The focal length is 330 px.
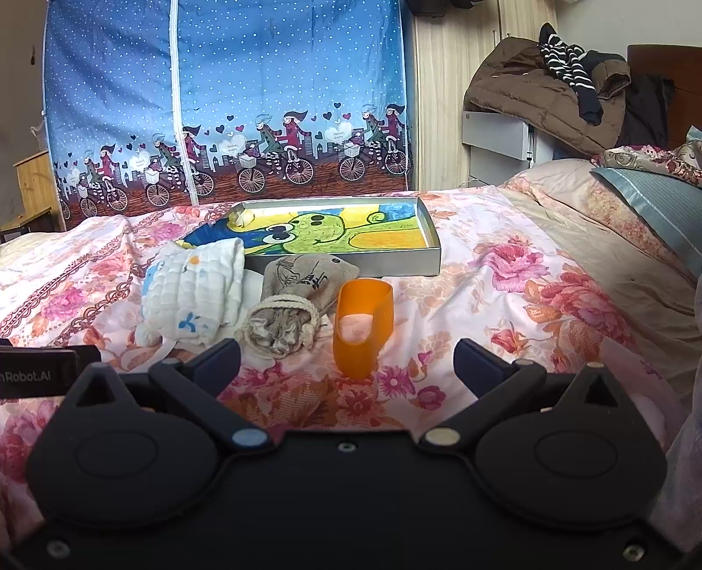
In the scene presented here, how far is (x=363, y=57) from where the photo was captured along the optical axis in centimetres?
101.4

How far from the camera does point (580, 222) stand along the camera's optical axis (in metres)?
0.536

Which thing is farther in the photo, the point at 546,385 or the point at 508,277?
the point at 508,277

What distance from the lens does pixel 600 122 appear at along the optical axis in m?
0.650

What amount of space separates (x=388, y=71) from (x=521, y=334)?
44.33 inches

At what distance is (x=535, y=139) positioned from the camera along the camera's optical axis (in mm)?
808

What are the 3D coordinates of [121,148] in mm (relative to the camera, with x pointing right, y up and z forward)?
(-867, 457, 945)

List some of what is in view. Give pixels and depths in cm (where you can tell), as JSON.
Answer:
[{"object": "shallow grey tray", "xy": [432, 263], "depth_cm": 36.8}, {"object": "grey drawstring pouch", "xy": [290, 303]}, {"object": "orange soft cup", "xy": [363, 323]}]

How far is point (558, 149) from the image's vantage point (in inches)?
31.55

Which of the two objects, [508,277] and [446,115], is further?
[446,115]

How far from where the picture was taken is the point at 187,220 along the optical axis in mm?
610

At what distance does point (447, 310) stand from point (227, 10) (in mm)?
1202

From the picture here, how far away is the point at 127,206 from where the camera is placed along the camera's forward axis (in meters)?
1.050

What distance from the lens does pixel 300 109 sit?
3.444ft

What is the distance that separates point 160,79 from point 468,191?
109.4 centimetres

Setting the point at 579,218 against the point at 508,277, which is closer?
the point at 508,277

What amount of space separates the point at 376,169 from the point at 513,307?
1009 millimetres

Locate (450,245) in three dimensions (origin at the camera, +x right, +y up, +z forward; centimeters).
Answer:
(14.3, 3.3, 44.7)
